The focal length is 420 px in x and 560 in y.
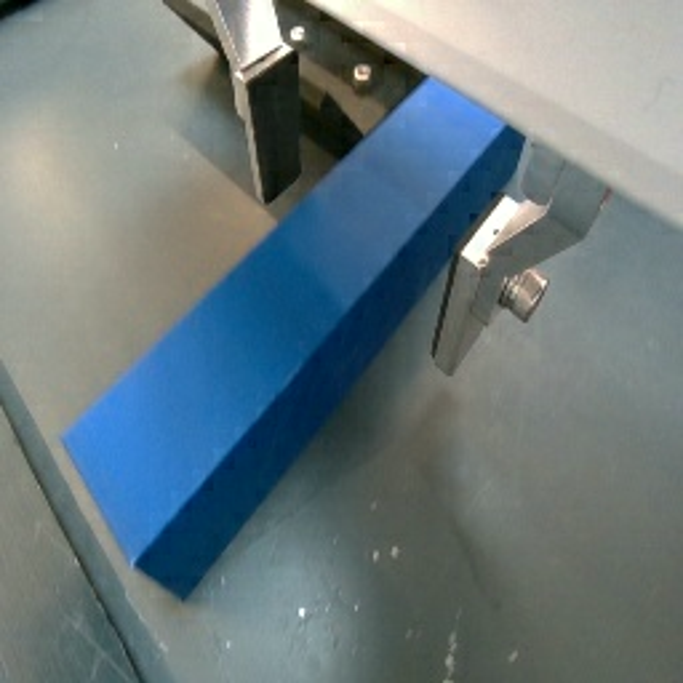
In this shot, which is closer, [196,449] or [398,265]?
[196,449]

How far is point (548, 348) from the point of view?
0.161 metres

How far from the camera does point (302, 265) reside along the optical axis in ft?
0.444

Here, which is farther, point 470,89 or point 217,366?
point 217,366

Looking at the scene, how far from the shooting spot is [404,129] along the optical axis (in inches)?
6.41

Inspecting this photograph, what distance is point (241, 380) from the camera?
11.8cm

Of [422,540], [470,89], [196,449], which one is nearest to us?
[470,89]

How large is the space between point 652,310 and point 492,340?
2.63 inches

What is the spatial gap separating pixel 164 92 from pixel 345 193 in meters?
0.162

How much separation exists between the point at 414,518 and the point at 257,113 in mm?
120

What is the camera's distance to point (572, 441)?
14.4 centimetres

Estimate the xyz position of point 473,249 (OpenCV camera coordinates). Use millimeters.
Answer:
(36, -18, 107)

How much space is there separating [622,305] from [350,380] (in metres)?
0.114

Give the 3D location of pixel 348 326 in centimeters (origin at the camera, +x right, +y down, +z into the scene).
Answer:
(0.5, -0.3, 13.2)

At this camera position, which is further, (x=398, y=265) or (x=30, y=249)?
(x=30, y=249)

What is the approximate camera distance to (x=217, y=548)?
12.9cm

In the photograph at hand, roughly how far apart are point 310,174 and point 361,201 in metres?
0.071

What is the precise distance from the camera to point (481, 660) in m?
0.118

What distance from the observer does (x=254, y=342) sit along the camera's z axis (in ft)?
0.405

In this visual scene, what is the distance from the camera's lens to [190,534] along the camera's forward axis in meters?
0.113

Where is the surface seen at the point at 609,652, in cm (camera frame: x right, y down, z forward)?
(7.8, 6.6, 11.7)

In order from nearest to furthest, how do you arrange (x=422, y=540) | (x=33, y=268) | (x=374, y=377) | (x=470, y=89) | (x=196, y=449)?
(x=470, y=89)
(x=196, y=449)
(x=422, y=540)
(x=374, y=377)
(x=33, y=268)

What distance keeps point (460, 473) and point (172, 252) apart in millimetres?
143
